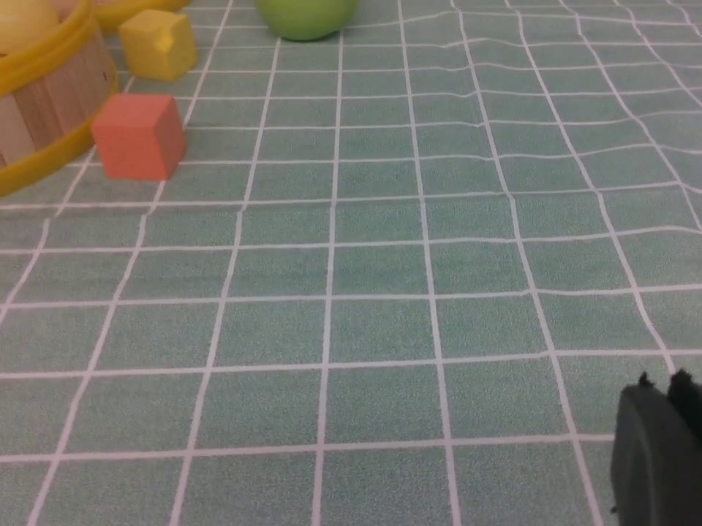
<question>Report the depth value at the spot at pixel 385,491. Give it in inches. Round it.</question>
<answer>about 9 inches</answer>
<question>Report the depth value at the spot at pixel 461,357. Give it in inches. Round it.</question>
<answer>about 11 inches</answer>
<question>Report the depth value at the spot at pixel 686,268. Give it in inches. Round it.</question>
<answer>about 12 inches</answer>
